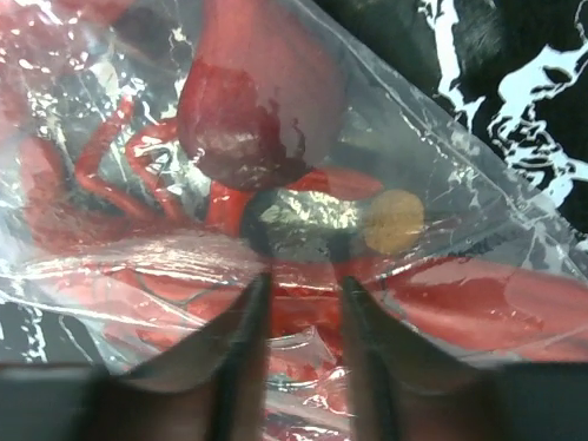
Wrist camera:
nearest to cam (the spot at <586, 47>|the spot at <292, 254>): The spot at <586, 47>.
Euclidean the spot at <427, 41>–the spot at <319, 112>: 4.2cm.
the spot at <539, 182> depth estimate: 14.6cm.
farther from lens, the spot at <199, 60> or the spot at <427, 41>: The spot at <199, 60>.
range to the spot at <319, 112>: 16.2cm.
